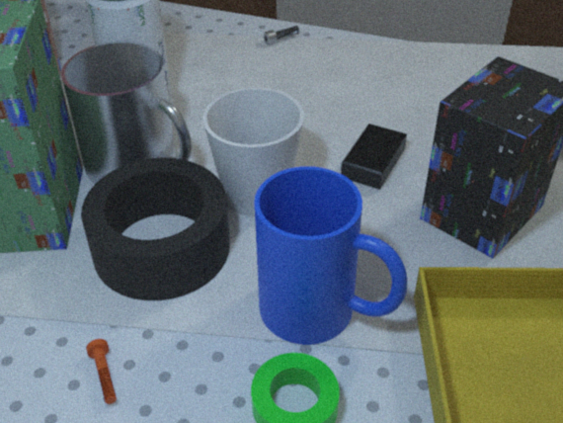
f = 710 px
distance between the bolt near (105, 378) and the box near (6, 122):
19 cm.
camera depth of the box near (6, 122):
48 cm.
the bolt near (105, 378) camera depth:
47 cm.
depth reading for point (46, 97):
53 cm.
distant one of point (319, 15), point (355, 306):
Point (319, 15).
